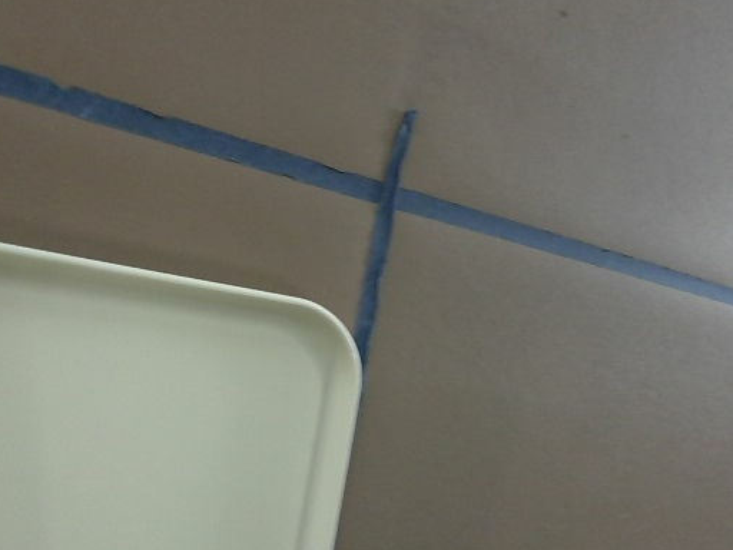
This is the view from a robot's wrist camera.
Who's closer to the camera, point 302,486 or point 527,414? Point 302,486.
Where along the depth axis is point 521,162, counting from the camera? 327 mm.
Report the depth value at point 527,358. 338 mm.
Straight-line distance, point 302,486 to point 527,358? 132 mm.
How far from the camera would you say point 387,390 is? 298 mm.
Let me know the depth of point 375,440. 297 mm.
